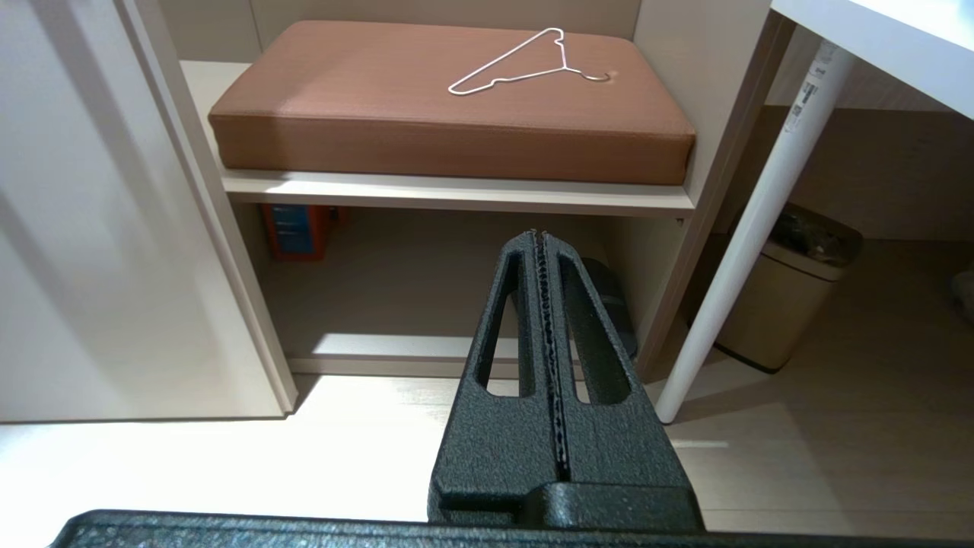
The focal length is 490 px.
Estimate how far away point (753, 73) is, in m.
0.565
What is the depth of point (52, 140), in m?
0.531
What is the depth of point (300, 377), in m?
0.962
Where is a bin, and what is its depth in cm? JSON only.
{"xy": [813, 246], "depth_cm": 83.3}
